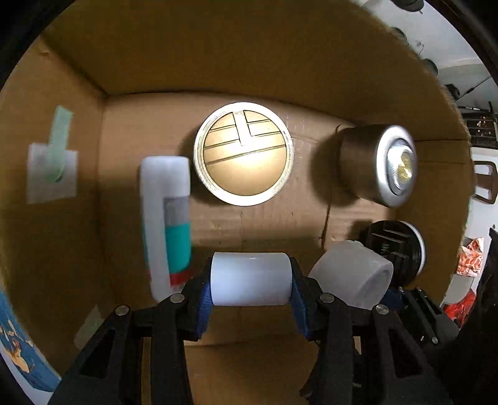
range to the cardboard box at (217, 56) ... 74 mm
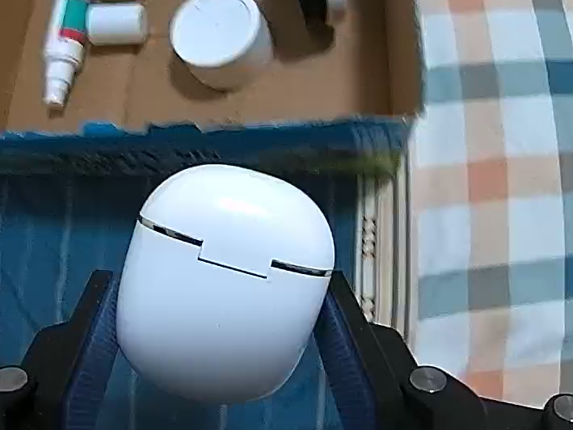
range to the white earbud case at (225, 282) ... 100 mm
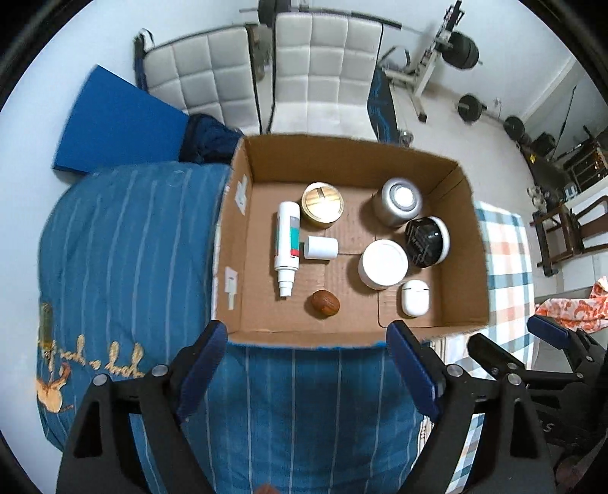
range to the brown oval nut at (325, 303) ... 292 mm
